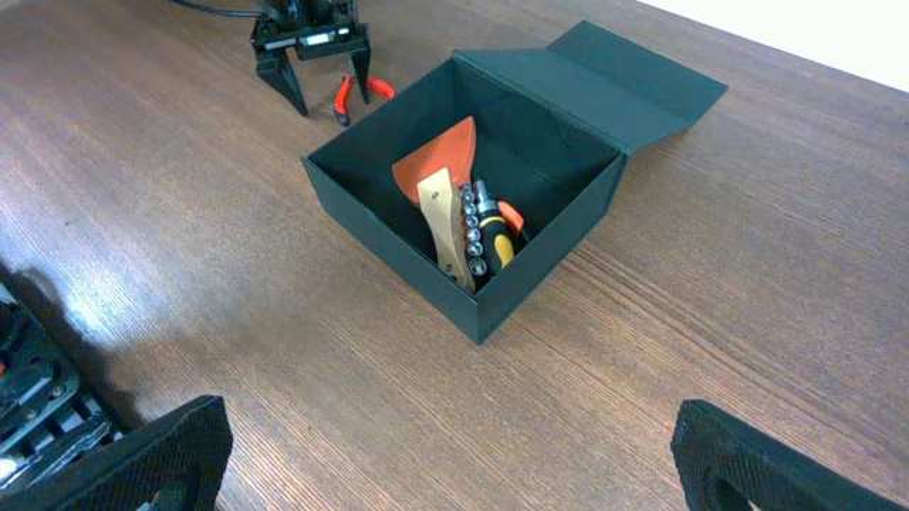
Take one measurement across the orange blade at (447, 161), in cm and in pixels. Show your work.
Real size ~ 8.2 cm
Edge pixels: (402, 190), (474, 144)
Size in the image = sqrt((474 - 402)**2 + (190 - 144)**2) = 85 px
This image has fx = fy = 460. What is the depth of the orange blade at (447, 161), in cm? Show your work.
Depth = focal length * real size / size in the image = 460 * 8.2 / 85 = 44.4 cm
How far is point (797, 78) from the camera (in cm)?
52.6
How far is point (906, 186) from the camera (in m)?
0.440
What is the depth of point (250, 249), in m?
0.437
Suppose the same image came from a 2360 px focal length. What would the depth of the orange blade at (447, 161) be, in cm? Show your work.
Depth = focal length * real size / size in the image = 2360 * 8.2 / 85 = 227.7 cm
